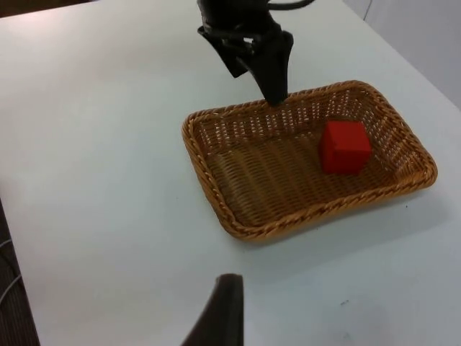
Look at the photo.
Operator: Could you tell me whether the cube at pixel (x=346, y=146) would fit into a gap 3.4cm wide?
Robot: no
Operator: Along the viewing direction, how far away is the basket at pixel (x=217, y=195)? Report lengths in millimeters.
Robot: About 496mm from the camera.
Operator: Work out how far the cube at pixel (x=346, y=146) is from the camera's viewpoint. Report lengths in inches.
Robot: Roughly 21.7in.
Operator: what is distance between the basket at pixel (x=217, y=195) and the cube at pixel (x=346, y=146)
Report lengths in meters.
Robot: About 0.180m apart.
